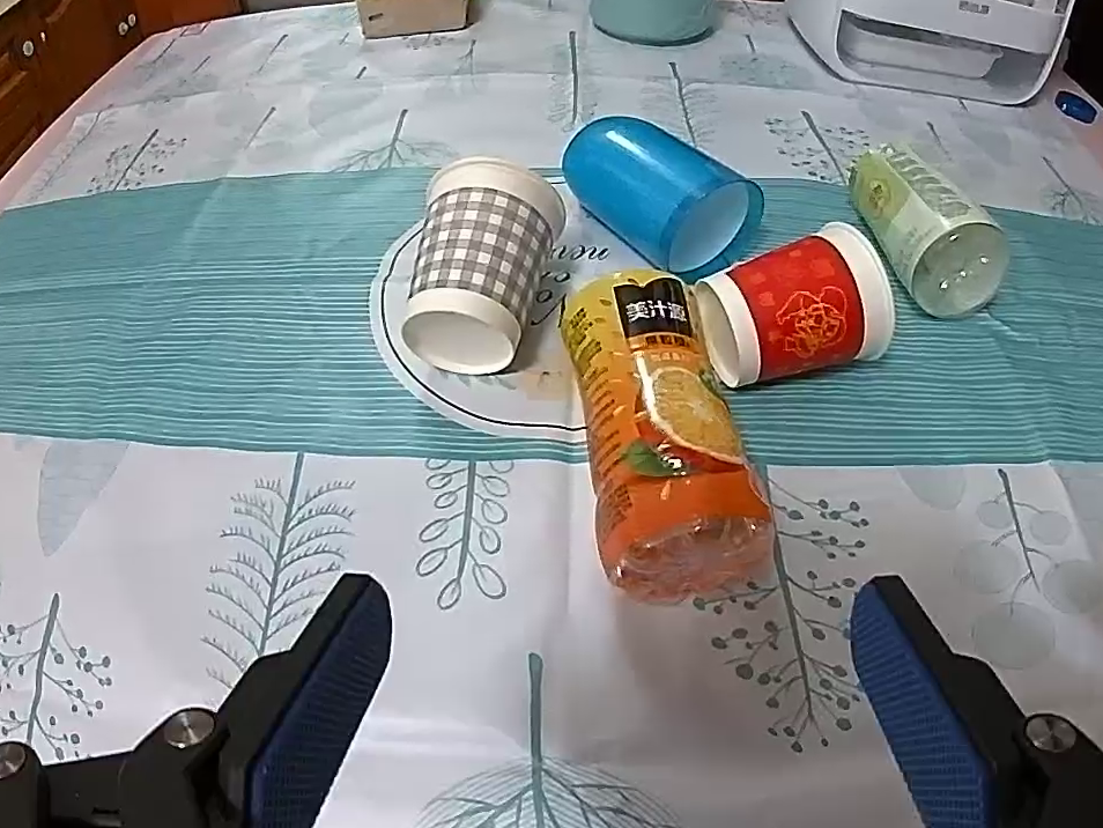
the blue cup at pixel (651, 187) len ... 109 mm
